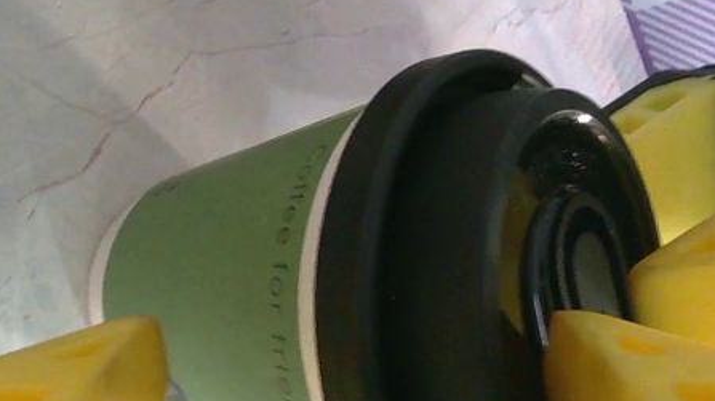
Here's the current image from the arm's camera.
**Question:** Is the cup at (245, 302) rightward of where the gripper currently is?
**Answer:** No.

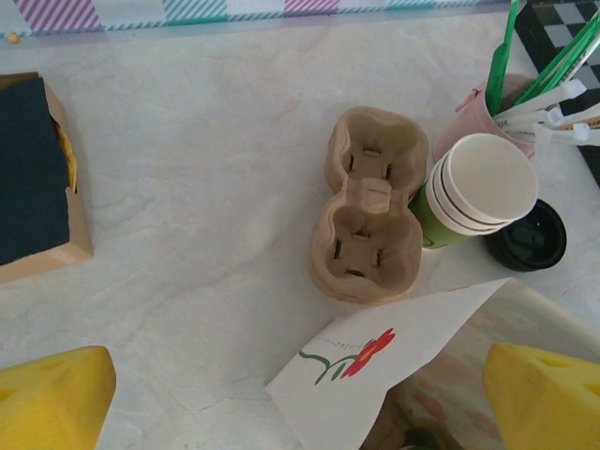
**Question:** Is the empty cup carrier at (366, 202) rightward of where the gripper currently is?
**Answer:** Yes.

